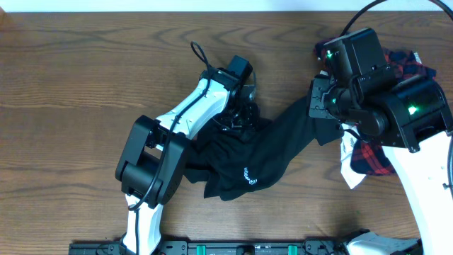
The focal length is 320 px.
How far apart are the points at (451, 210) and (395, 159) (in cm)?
7.9
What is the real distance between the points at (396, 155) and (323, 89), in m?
0.184
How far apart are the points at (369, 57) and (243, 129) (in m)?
0.441
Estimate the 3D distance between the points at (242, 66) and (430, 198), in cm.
46.1
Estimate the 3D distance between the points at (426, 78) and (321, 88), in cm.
17.7
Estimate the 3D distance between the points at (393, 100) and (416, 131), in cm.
4.2
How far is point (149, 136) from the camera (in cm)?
53.3
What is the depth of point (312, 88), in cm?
53.5
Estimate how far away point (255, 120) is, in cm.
81.3
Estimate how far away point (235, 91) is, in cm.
66.0
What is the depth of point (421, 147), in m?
0.359
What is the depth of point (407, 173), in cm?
38.2
